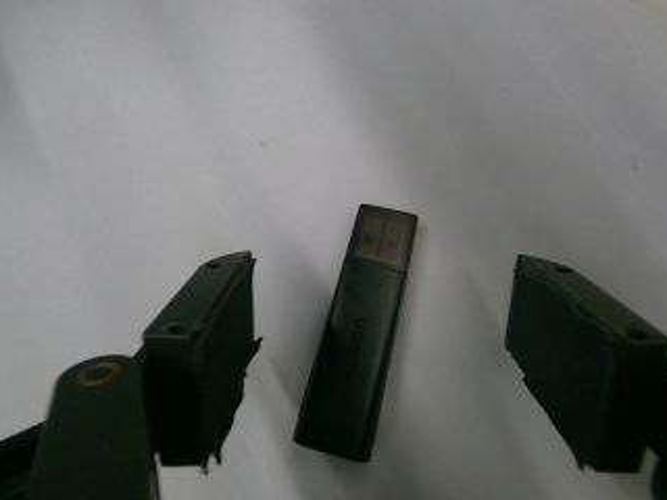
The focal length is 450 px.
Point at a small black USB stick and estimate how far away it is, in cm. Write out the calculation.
Location: (336, 428)
Opposite edges: (330, 453), (385, 209)
Apparent size = sqrt((385 - 330)^2 + (453 - 209)^2) = 250 px
Actual size: about 6.0 cm
Depth = focal length * actual size / apparent size = 450 * 6.0 / 250 = 10.8 cm
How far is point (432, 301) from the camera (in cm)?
11.8
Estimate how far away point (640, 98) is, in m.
0.13
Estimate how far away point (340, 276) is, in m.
0.11
